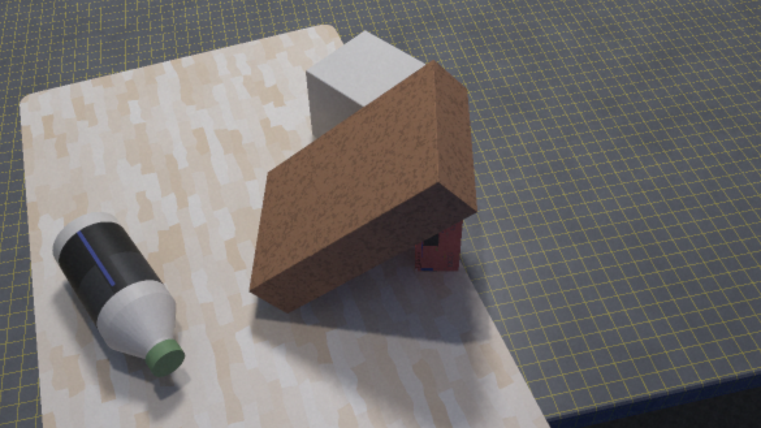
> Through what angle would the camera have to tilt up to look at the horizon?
51 degrees
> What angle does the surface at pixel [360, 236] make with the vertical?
1 degree
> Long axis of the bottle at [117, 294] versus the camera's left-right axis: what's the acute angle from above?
52 degrees
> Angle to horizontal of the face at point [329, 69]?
0 degrees
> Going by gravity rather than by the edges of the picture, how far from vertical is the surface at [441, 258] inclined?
0 degrees
